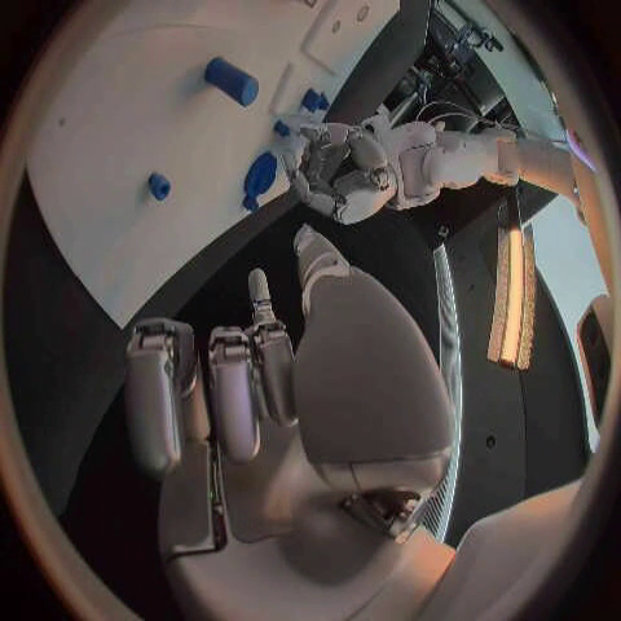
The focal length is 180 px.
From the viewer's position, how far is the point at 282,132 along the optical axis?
0.19 meters

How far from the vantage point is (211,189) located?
0.17 metres

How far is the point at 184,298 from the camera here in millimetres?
273

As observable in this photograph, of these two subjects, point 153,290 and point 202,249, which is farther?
point 202,249

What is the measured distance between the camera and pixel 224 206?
0.696ft

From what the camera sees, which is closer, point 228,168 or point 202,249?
point 228,168

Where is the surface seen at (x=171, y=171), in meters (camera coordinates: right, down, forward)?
(-0.112, -0.093, 0.102)

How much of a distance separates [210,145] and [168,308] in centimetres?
21.9

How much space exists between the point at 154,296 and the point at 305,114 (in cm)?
30.5

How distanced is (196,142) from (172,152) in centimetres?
2.3

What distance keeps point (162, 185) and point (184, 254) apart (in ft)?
0.42

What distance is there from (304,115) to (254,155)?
0.10m

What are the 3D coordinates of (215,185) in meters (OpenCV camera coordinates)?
(-0.104, -0.115, 0.166)

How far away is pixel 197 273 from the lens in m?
0.27

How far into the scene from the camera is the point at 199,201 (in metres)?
0.16

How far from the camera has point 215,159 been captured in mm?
139

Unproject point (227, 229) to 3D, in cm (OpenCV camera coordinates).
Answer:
(-13.1, -10.8, 26.3)

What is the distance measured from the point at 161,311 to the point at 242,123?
0.24 meters

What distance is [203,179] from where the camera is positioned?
143 millimetres

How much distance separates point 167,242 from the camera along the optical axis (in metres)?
0.15
